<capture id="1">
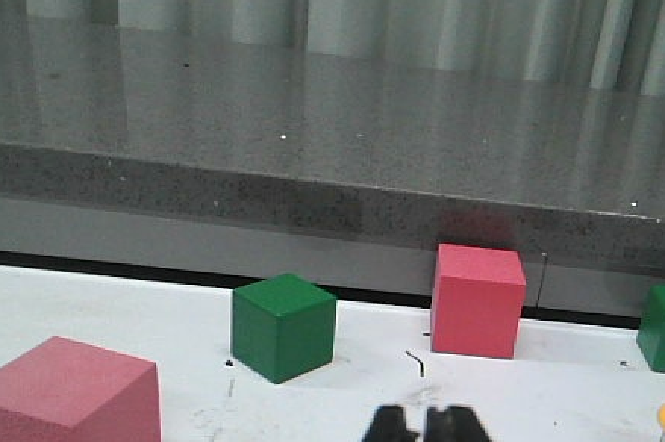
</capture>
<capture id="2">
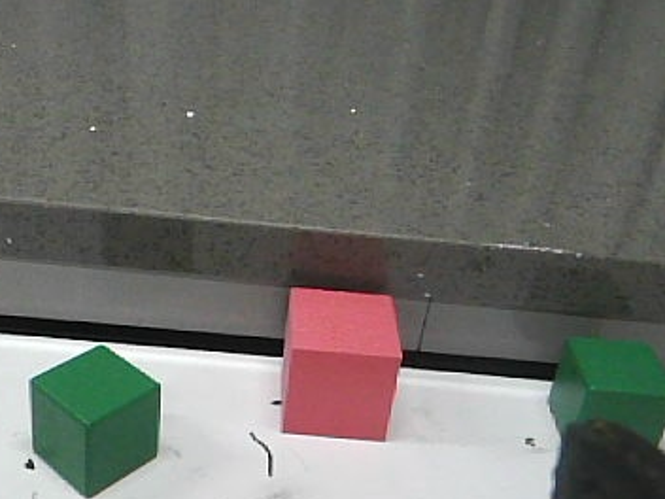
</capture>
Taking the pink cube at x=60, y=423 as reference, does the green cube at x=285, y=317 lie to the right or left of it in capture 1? right
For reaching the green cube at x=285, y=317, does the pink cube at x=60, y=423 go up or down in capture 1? up
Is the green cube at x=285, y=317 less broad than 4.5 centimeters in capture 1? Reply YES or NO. NO
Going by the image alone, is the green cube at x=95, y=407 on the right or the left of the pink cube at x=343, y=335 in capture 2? left
